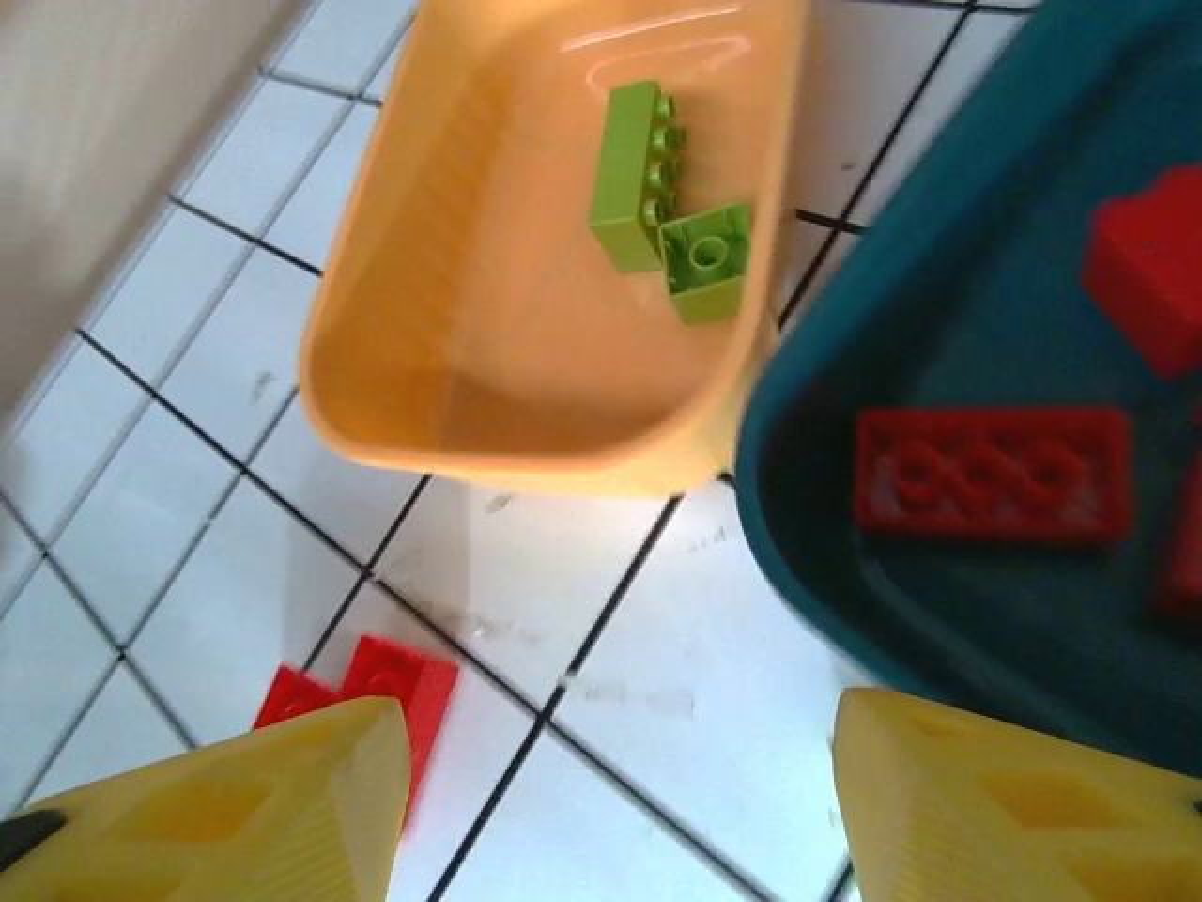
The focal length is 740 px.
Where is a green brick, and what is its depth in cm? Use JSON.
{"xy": [645, 139], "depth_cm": 26.8}
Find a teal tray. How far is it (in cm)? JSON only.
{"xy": [958, 305], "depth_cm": 22.5}
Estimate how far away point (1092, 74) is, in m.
0.21
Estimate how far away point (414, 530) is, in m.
0.29
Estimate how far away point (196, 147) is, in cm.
47.5
